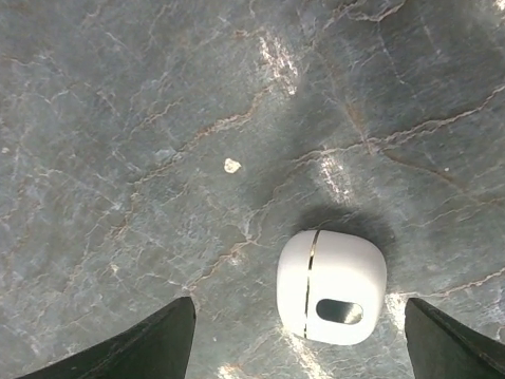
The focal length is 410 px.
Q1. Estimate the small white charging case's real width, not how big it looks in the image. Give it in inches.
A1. Approx. 1.7 in

